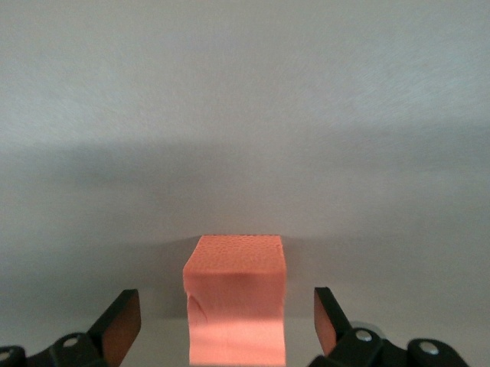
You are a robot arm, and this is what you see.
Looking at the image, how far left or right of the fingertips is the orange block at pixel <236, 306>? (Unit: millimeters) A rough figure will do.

right by 5 millimeters

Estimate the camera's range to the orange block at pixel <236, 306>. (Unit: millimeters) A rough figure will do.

166 millimeters

